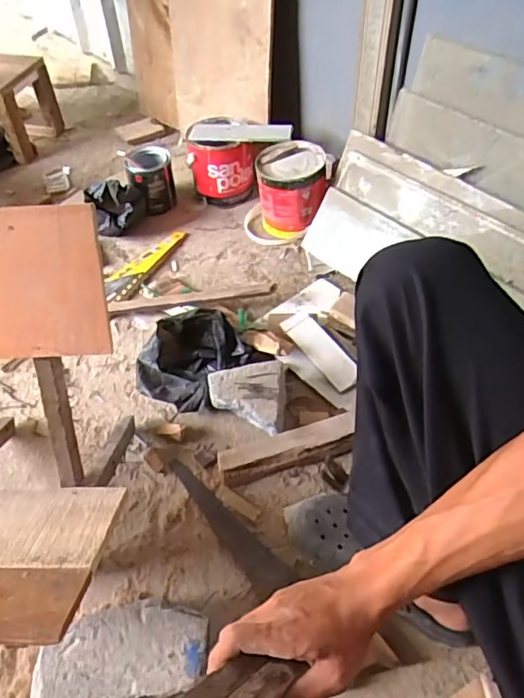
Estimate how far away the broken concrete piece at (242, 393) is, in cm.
92.5
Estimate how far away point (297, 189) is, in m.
1.180
